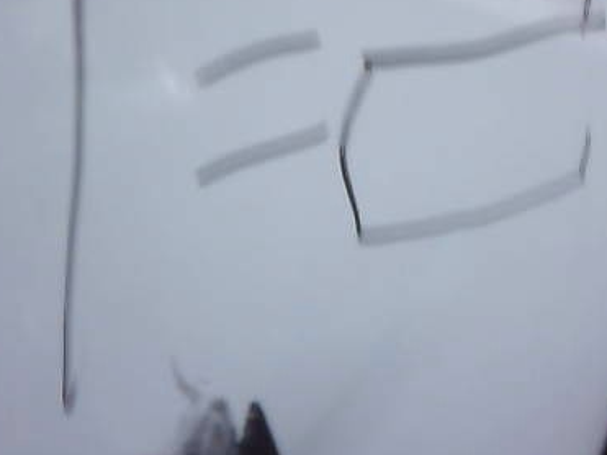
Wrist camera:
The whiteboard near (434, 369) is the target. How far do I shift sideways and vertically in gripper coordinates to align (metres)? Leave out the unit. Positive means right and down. (+0.057, +0.134)
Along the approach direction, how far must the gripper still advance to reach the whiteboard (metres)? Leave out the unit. 0.139
